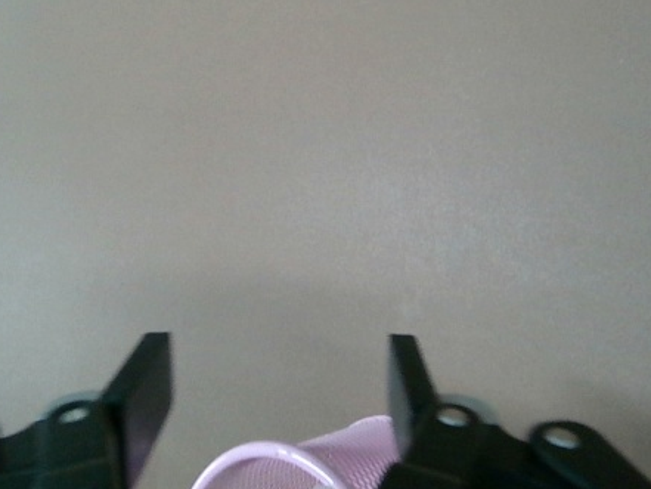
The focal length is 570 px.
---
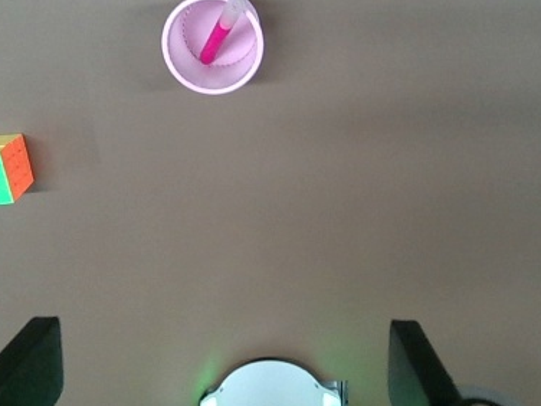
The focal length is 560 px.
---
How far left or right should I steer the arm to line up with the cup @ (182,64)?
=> left: 66 millimeters
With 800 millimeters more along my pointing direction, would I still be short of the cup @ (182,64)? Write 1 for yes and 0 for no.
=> 0
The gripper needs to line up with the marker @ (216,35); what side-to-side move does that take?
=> left: 32 millimeters
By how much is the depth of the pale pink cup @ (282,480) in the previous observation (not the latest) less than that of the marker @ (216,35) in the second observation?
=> 309 millimeters
